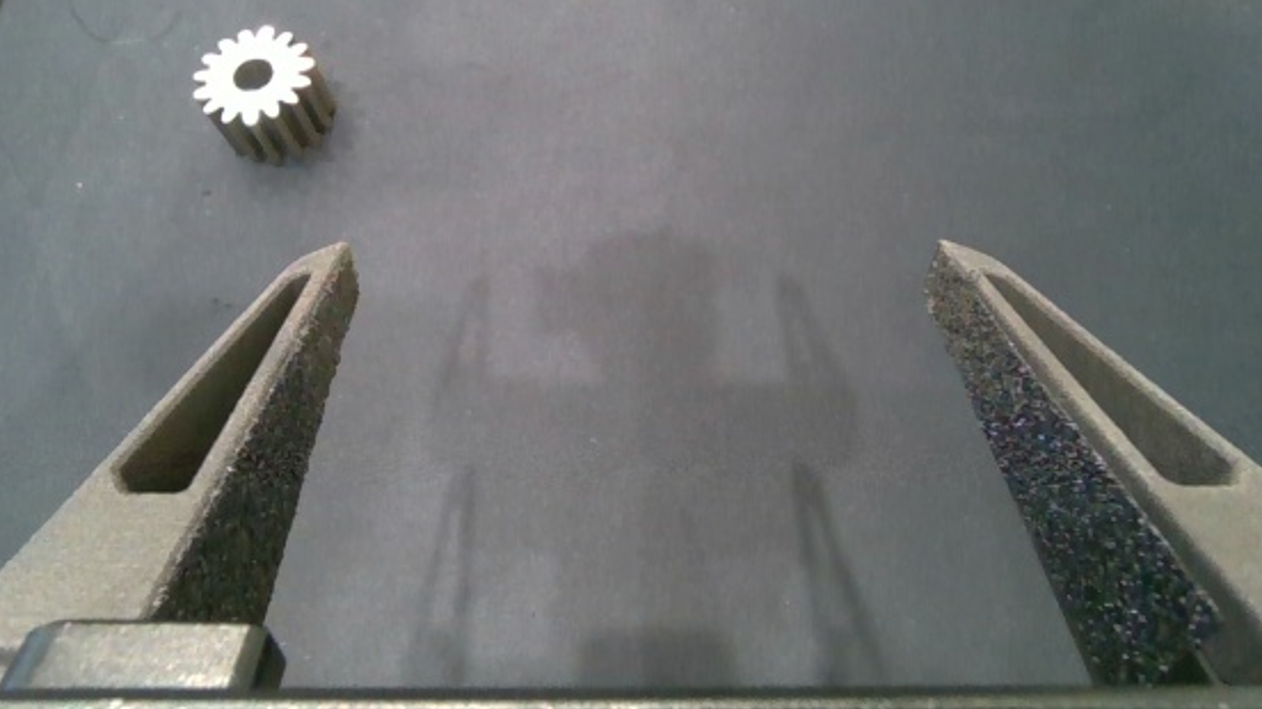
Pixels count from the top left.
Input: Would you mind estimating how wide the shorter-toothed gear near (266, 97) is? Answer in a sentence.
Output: A gripper closing on the shorter-toothed gear near (266, 97) needs an opening of about 4.0 cm.
